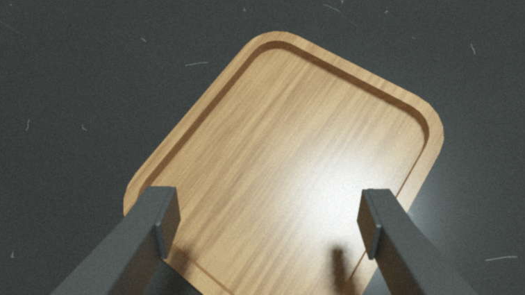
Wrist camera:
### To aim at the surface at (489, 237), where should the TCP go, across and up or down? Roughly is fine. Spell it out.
right eleven centimetres; down five centimetres

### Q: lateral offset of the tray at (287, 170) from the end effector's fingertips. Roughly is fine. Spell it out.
right one centimetre

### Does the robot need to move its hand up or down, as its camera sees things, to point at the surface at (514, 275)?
down

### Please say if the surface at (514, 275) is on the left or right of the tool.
right

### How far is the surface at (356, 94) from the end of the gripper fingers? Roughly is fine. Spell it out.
eleven centimetres

